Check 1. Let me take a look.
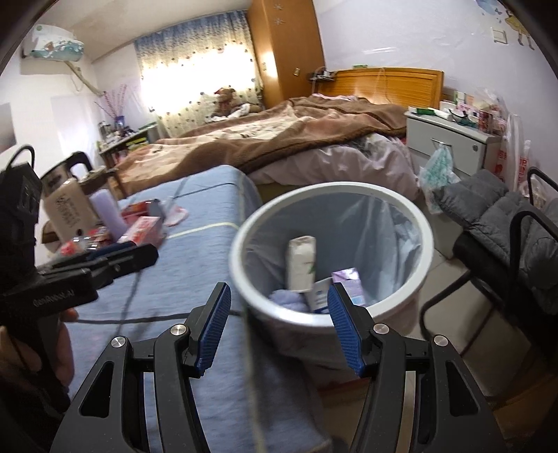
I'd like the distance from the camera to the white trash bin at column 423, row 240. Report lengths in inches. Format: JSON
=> {"value_in": 7.5}
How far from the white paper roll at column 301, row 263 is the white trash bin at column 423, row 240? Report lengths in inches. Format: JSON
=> {"value_in": 7.1}
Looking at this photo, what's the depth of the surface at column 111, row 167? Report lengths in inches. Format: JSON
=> {"value_in": 77.6}
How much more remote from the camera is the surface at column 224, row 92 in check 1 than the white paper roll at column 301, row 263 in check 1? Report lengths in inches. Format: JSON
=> {"value_in": 74.2}
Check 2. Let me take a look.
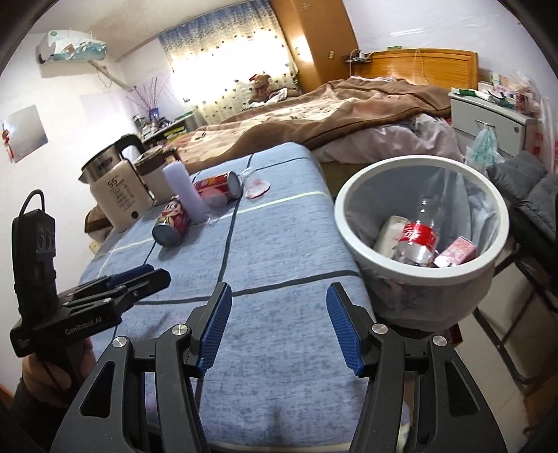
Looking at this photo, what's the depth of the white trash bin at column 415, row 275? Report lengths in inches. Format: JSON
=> {"value_in": 6.2}
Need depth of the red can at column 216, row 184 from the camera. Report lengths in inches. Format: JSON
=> {"value_in": 13.9}
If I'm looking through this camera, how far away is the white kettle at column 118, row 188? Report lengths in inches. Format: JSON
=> {"value_in": 16.6}
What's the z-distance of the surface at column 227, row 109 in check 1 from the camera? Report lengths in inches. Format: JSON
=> {"value_in": 91.3}
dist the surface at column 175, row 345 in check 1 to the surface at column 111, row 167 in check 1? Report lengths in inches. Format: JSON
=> {"value_in": 114.4}
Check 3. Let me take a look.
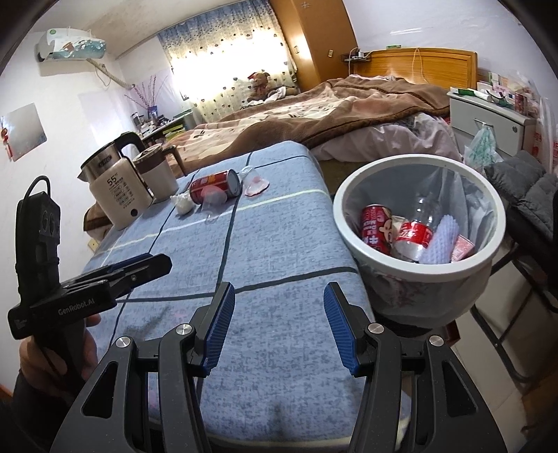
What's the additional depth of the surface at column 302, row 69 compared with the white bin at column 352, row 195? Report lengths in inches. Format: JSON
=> {"value_in": 65.5}
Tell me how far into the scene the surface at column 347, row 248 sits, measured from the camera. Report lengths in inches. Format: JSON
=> {"value_in": 9.0}
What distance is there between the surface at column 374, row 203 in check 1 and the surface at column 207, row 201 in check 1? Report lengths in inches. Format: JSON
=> {"value_in": 11.5}
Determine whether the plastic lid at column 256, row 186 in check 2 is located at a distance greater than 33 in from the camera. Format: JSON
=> {"value": false}
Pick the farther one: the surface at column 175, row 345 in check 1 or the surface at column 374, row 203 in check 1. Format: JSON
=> {"value": "surface at column 374, row 203 in check 1"}
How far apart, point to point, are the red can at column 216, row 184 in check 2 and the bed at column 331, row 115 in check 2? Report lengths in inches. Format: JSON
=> {"value_in": 23.6}
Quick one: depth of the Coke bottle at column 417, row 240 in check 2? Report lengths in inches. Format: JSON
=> {"value_in": 9.6}
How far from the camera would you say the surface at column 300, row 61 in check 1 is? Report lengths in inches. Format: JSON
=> {"value_in": 65.5}
